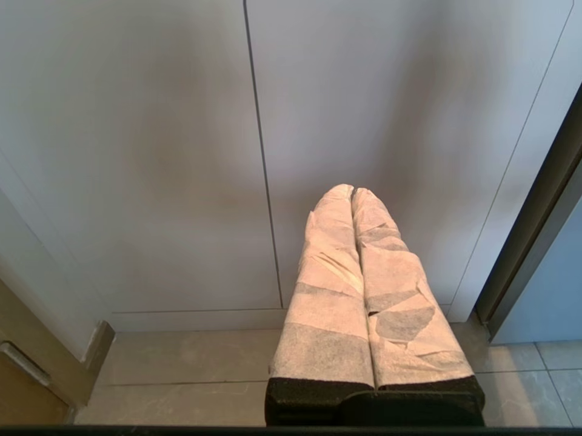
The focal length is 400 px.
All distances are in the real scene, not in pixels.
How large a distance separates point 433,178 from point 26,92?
71.3 cm

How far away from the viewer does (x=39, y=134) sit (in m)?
0.71

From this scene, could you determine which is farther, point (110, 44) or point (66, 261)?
point (66, 261)

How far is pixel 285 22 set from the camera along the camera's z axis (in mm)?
571

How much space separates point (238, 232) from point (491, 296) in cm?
70.8

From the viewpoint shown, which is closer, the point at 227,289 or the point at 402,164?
the point at 402,164

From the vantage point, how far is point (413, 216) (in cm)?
84.6

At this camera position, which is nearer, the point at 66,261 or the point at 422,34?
the point at 422,34

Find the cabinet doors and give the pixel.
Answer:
(170,151)

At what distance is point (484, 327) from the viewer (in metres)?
1.13

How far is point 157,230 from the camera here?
88.6 centimetres

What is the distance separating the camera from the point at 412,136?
2.308 feet

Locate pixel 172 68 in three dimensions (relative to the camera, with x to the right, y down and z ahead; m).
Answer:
(-0.181, -0.228, 0.622)

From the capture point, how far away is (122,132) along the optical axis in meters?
0.70

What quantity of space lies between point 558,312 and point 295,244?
699 mm

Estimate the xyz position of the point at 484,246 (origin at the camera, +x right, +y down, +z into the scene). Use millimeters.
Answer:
(455, 67, 912)

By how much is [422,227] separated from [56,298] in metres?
0.86

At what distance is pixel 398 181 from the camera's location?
0.78m
